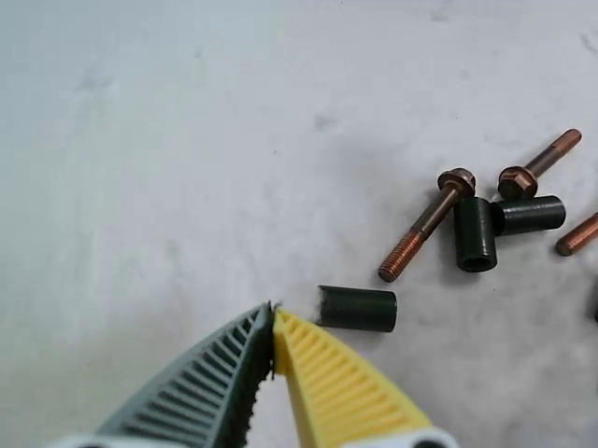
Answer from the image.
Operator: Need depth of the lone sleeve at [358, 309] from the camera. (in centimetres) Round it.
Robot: 18 cm
